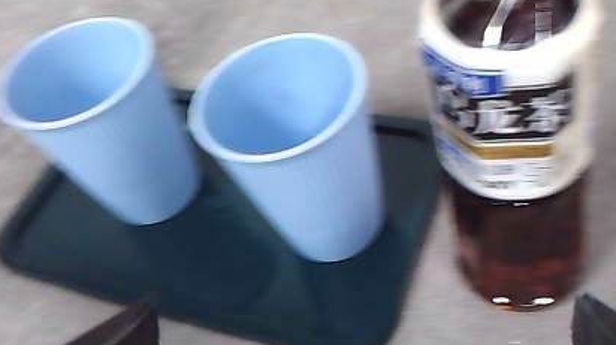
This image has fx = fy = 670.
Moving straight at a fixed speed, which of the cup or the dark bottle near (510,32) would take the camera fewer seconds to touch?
The dark bottle.
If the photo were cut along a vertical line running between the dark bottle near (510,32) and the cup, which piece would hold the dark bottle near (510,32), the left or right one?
Right.
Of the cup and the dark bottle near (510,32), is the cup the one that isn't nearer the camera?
Yes.
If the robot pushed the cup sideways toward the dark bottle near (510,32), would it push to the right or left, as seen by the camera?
Right.
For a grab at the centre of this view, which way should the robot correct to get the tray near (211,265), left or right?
Left.
